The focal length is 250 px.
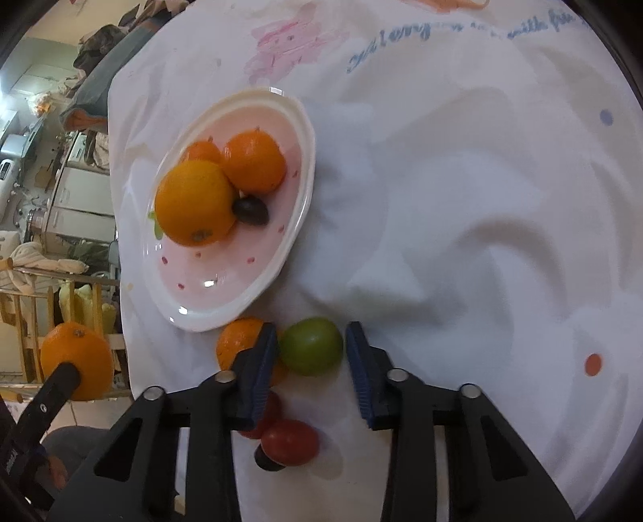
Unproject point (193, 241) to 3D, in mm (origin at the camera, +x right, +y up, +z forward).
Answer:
(-79, 18, 153)

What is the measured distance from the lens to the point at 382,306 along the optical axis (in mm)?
109

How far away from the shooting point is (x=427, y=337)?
0.315ft

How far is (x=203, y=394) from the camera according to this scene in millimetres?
68

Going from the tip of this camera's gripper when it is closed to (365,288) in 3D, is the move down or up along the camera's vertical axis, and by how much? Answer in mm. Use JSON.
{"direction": "up", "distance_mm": 26}

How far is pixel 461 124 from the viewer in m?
0.089

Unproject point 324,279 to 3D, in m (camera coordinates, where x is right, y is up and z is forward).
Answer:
(0.007, -0.006, 0.129)

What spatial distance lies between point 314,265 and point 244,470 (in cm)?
17.1

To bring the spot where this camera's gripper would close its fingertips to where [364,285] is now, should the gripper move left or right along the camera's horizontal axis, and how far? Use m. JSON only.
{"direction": "right", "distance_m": 0.024}

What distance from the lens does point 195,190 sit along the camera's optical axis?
0.135 m

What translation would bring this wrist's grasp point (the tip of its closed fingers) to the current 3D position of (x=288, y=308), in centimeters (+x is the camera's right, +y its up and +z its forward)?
(-1.4, 1.3, 1.1)

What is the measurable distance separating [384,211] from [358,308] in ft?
0.160

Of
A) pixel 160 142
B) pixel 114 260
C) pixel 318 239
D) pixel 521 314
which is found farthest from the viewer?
pixel 114 260

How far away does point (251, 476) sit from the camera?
13.7 cm

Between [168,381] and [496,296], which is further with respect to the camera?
[168,381]

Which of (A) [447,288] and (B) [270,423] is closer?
(A) [447,288]

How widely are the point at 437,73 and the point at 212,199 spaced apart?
0.154m

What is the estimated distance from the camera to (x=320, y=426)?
4.79 inches

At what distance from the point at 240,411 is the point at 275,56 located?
0.275 metres

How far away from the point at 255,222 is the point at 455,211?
0.391 feet

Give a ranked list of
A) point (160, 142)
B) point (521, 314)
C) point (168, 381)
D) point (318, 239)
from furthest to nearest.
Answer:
point (160, 142), point (168, 381), point (318, 239), point (521, 314)

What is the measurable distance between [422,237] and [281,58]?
8.38 inches

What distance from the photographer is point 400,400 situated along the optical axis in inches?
2.68

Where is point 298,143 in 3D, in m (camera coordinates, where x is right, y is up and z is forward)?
(-0.008, 0.076, 0.139)

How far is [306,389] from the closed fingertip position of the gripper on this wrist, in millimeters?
34

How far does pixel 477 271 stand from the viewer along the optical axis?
0.277 feet

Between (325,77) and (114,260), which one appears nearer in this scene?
(325,77)
